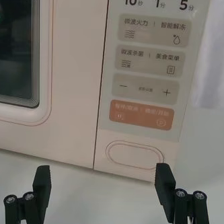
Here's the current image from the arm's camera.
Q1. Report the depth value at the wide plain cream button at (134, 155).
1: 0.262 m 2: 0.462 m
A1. 1

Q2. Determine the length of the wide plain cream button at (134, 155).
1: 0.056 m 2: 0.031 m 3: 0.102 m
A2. 1

